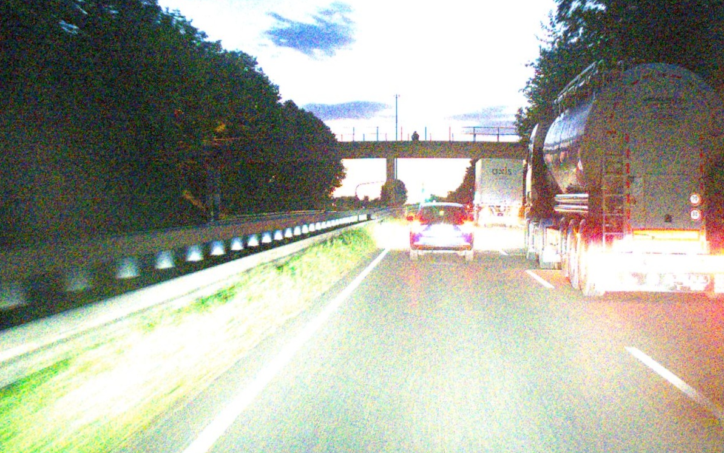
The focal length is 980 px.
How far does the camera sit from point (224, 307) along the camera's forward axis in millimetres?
9615

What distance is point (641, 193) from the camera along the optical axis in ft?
49.1

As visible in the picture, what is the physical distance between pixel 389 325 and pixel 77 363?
230 inches

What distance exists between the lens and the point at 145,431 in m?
6.43

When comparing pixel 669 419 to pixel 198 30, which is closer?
pixel 669 419

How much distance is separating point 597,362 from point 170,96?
3835 centimetres

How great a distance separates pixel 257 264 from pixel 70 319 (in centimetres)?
739

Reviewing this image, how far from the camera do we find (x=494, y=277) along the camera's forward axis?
19280mm

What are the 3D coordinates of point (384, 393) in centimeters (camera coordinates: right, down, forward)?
(18, 124, 769)

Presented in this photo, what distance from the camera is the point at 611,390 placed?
7798 millimetres

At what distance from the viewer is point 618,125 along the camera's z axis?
1527 centimetres

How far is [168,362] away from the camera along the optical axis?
740 cm

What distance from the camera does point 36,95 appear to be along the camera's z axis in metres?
35.3

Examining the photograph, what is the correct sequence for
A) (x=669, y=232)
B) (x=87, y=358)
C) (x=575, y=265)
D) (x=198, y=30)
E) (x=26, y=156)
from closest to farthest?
1. (x=87, y=358)
2. (x=669, y=232)
3. (x=575, y=265)
4. (x=26, y=156)
5. (x=198, y=30)

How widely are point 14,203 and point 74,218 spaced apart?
4.39 metres

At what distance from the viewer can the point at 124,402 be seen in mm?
6079

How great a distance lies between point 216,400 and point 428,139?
217 ft

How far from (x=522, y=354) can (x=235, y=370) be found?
2.79 metres

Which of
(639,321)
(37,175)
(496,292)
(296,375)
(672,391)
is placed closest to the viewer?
(672,391)

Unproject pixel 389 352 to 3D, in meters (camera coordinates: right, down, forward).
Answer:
(0.28, 1.20, 9.85)

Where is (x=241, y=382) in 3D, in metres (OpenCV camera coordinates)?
(-0.98, 1.21, 8.23)

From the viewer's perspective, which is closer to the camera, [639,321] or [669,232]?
[639,321]

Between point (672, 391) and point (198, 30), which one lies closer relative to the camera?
point (672, 391)
